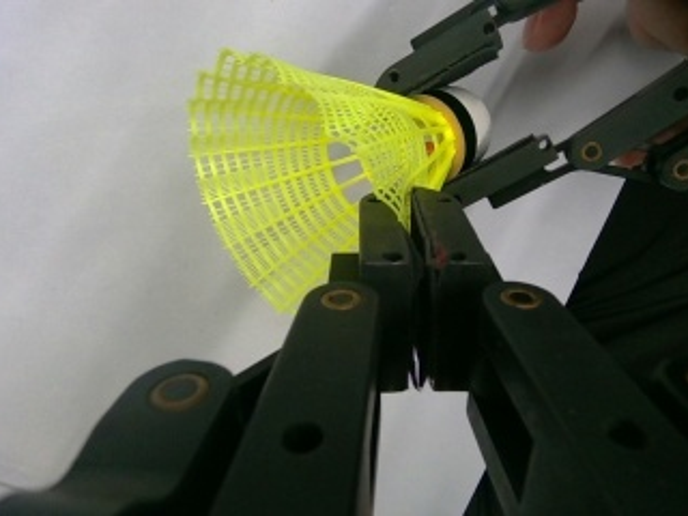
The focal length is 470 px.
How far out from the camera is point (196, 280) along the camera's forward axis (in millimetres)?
169

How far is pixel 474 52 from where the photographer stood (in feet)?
0.421

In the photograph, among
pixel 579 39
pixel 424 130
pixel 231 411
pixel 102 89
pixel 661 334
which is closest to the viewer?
pixel 231 411

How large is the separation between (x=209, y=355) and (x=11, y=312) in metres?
0.063

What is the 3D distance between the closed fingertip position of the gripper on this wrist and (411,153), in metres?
0.024

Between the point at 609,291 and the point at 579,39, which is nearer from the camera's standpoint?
the point at 579,39

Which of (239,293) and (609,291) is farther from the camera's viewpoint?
(609,291)

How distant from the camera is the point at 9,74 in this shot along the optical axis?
0.505 ft

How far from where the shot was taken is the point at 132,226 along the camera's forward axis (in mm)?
164

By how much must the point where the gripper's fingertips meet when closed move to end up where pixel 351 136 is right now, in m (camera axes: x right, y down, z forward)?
(-0.011, -0.025, 0.007)

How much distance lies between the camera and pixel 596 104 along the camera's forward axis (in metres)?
0.199

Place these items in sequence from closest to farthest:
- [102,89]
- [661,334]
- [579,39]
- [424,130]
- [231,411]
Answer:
[231,411], [424,130], [102,89], [579,39], [661,334]

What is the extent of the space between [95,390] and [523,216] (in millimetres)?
175

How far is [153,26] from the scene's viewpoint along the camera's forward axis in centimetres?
16.1

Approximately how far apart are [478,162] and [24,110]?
14.3 centimetres

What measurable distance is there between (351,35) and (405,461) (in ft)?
0.555

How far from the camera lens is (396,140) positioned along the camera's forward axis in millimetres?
114

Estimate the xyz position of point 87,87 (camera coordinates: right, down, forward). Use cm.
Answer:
(-8.3, -5.6, 15.8)

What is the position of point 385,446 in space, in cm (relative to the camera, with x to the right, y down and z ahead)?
(1.7, 7.6, 18.8)

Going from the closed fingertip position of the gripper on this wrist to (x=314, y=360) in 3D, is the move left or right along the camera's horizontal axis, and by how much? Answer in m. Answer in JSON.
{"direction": "left", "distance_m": 0.017}

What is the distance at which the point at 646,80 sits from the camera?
0.669 feet

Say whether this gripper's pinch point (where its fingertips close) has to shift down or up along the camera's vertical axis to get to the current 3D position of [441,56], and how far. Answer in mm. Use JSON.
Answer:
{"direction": "up", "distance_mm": 51}

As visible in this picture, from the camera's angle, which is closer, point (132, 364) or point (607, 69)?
point (132, 364)

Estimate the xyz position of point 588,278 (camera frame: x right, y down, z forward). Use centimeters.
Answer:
(14.9, 1.2, 27.3)

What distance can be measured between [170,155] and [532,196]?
144 mm

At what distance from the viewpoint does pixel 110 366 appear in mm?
165

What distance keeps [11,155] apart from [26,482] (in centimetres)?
10.7
